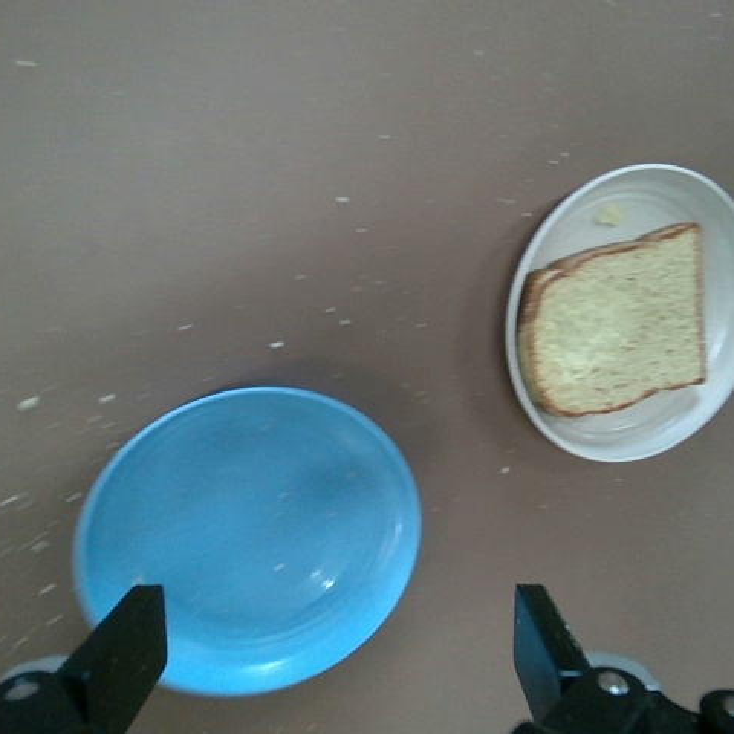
- Would a move to the left bring the gripper in line with the blue plate seen at (263,503)? True or false?
- true
- How far in front of the end effector tip, along its axis, is the blue plate seen at (263,503)? Reply in plain English.
- 19.7cm.
